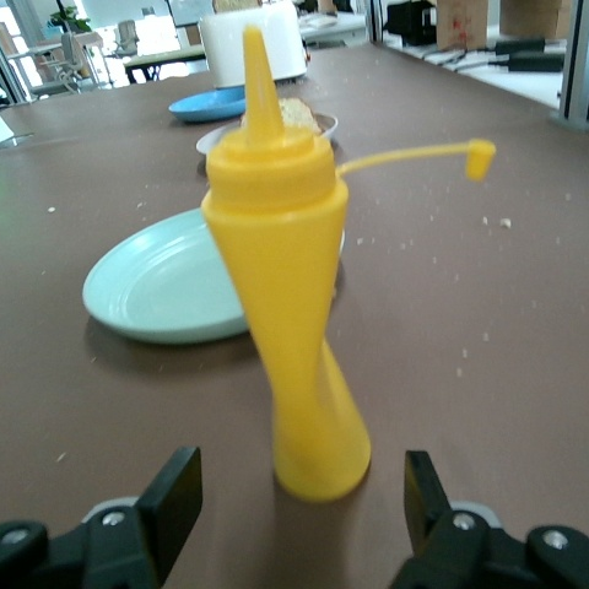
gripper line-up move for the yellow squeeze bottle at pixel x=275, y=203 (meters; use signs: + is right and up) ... [-0.006, 0.089]
